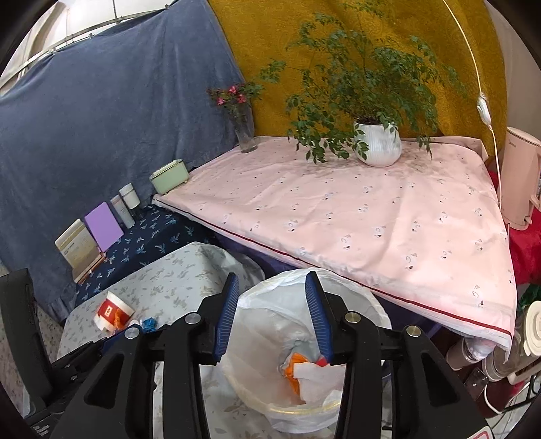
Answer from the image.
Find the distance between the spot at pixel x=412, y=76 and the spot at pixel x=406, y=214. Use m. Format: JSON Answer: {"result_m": 0.364}
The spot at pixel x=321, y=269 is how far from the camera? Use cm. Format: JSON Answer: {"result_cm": 34.9}
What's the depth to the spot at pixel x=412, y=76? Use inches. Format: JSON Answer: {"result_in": 13.1}
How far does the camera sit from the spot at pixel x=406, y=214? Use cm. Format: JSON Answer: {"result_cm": 36.9}
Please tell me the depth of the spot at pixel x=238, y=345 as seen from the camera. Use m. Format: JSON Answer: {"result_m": 0.296}
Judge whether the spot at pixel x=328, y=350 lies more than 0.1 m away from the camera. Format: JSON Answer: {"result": false}
